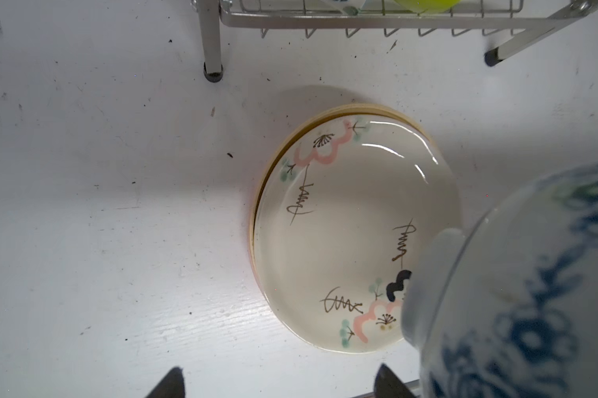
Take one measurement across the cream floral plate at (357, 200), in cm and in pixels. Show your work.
Physical span ≈ 20.0 cm
Edges: (294, 331), (406, 117)
Apparent span = √((406 - 294)² + (331 - 117)²) = 242 px
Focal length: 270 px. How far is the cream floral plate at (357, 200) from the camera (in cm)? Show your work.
Distance from the camera = focal length × physical span / apparent span = 270 × 20.0 / 242 = 22.3 cm
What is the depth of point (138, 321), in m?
0.23
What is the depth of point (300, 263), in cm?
23.8
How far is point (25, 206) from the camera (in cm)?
20.7
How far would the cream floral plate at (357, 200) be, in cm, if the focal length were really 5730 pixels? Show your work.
Distance from the camera = focal length × physical span / apparent span = 5730 × 20.0 / 242 = 473.6 cm
